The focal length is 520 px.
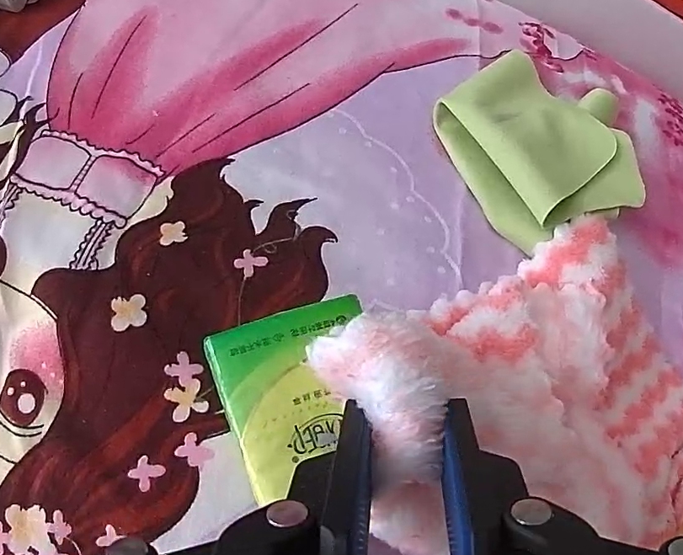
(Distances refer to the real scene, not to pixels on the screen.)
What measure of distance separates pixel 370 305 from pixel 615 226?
0.12 meters

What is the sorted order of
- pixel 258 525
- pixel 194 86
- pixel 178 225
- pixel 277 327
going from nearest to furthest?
pixel 258 525 → pixel 277 327 → pixel 178 225 → pixel 194 86

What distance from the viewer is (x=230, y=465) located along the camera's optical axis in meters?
0.14

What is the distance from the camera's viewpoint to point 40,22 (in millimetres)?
202

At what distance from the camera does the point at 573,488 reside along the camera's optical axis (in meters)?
0.13

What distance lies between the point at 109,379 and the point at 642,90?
31.1cm

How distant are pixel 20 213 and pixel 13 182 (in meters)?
0.01

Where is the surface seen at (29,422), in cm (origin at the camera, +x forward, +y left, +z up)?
(13.4, 9.8, -4.3)

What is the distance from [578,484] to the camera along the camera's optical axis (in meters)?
0.13

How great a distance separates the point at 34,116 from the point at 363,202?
0.14m

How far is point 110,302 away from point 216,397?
4.6 cm

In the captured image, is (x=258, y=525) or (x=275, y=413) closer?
(x=258, y=525)

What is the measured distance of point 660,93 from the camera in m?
0.27

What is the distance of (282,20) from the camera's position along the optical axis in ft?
0.73

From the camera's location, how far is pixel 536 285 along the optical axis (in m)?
0.17

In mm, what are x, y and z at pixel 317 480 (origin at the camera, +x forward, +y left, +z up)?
(88, 5, -36)

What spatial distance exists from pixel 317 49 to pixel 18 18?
0.520 ft

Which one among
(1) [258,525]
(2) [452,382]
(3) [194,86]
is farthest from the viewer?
(3) [194,86]

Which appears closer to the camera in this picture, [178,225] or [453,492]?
[453,492]

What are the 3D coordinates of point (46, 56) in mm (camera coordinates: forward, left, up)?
(190, 135, 98)

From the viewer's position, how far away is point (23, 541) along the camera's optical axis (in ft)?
0.39

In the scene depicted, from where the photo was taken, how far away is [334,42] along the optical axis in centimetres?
21.9
